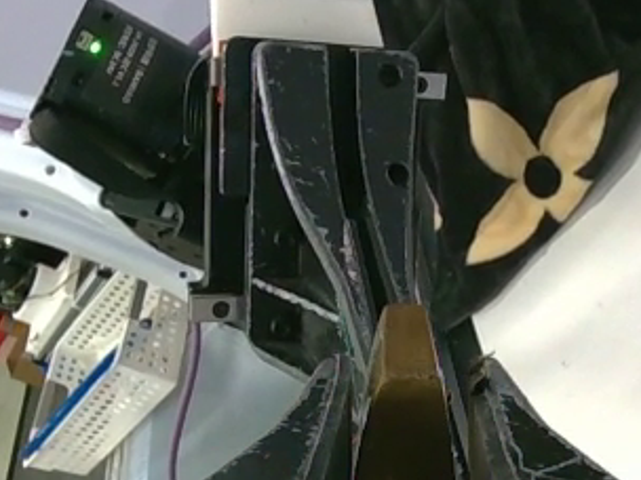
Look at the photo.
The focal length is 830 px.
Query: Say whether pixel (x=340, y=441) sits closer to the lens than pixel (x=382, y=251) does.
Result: yes
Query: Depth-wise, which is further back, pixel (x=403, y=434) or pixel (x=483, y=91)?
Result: pixel (x=483, y=91)
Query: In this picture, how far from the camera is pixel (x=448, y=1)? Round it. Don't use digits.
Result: twenty-one inches
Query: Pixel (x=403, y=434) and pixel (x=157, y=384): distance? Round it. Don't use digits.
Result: thirty-seven inches
